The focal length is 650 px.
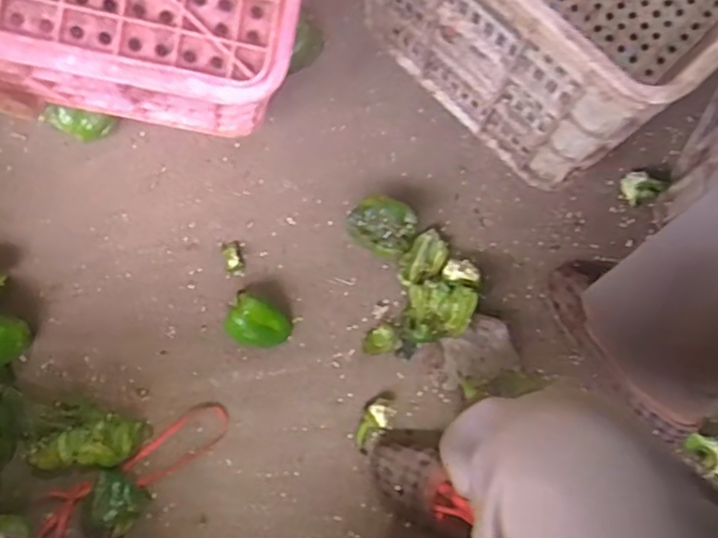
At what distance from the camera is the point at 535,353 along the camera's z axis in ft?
2.749

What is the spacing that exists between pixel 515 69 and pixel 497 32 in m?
0.047

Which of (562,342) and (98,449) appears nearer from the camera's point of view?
(98,449)

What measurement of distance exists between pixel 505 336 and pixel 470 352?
0.049 metres

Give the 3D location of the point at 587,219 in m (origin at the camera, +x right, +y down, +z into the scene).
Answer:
(0.310, -0.067, 0.898)

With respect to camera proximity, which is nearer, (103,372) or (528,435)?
(528,435)

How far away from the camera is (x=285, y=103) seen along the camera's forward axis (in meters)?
0.892

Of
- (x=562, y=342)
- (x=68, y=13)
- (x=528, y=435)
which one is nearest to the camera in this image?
(x=528, y=435)

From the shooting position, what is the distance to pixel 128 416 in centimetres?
76.2

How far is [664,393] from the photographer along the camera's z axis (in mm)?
741

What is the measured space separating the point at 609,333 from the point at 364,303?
28.9 centimetres

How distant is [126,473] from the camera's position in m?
0.746

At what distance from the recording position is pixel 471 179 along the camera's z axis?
35.50 inches

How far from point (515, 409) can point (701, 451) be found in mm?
560

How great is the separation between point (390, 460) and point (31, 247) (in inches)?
20.51

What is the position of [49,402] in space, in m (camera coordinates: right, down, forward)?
(-0.362, 0.157, 0.749)

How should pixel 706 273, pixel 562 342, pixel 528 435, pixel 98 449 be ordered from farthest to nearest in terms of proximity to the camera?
pixel 562 342 > pixel 98 449 > pixel 706 273 > pixel 528 435

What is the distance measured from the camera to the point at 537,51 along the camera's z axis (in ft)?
1.984

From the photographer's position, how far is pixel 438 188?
89.5 centimetres

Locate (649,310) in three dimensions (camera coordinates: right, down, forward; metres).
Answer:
(0.284, 0.041, 0.650)

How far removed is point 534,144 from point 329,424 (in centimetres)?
41.1

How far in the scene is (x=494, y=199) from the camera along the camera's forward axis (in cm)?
88.8
